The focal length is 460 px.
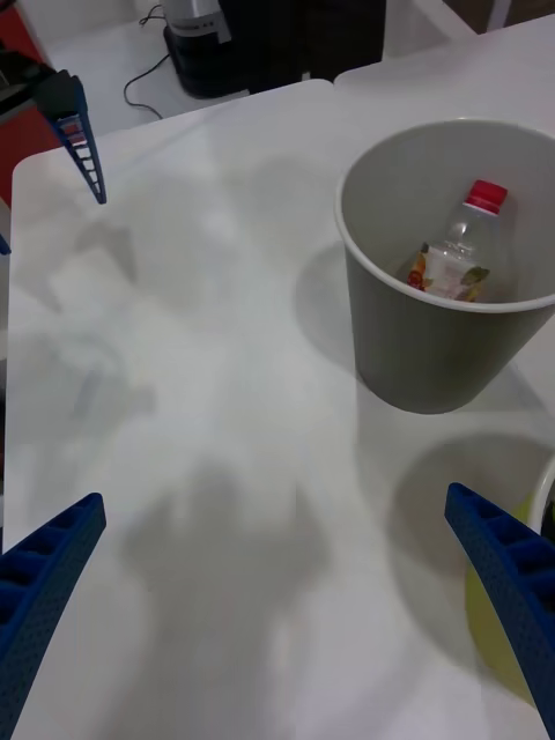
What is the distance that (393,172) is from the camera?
41.4 centimetres

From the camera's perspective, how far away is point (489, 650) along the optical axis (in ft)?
1.233

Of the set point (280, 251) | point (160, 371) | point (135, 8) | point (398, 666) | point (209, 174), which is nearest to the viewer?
point (398, 666)

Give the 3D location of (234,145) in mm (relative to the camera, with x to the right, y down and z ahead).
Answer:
(-65, -385, 761)

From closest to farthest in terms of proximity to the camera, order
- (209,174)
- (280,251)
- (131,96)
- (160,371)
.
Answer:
(160,371) → (280,251) → (209,174) → (131,96)

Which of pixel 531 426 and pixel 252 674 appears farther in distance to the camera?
pixel 531 426

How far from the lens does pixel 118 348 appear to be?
0.583 meters

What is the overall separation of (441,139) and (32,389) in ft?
1.737

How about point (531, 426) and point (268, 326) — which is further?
point (268, 326)

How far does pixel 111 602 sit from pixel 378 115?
808 millimetres

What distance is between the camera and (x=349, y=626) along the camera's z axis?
0.410 meters

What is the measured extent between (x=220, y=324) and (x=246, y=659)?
1.218 ft

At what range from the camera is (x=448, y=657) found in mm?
391

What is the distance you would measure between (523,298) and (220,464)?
0.349 m

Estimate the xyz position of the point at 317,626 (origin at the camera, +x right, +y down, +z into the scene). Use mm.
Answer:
(41, 231, 413)

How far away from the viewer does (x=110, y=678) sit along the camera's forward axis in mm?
407

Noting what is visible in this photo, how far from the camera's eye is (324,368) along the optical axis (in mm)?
540

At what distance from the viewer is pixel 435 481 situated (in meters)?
0.465

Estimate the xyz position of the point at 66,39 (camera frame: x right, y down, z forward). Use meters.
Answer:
(-1.187, -1.923, 2.584)

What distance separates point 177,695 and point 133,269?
0.512 metres

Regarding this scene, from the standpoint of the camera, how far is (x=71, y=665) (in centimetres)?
41.3

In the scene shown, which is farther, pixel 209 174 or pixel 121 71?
pixel 121 71

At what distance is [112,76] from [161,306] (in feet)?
7.776
